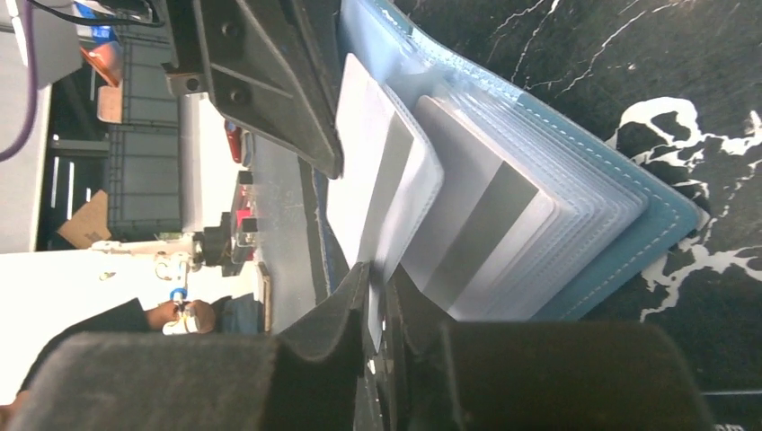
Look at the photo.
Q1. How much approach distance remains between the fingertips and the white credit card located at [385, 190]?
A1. ~6 millimeters

